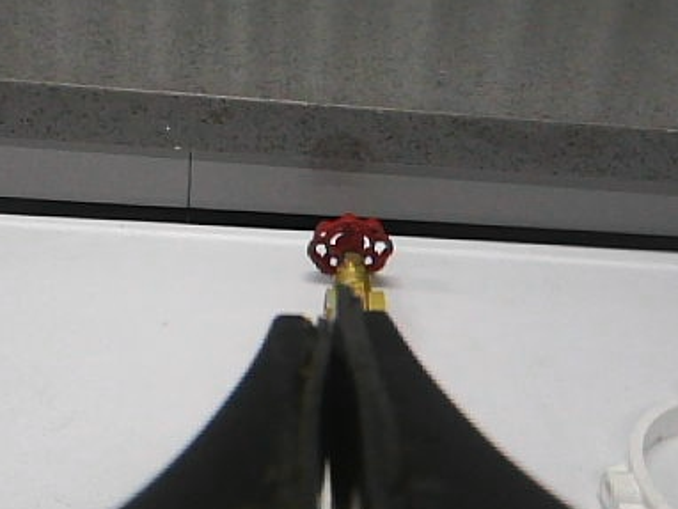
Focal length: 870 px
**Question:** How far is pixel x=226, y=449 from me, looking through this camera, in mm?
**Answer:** I'd estimate 87 millimetres.

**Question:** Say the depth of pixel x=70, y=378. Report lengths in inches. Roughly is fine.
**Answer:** The camera is 18 inches from pixel x=70, y=378.

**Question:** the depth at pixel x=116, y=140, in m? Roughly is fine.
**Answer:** That's 0.56 metres.

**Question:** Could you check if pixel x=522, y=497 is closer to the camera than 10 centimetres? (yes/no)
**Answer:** yes

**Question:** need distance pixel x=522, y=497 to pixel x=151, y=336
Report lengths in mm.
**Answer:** Estimated: 426 millimetres.

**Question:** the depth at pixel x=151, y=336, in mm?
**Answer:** 486 millimetres, roughly.

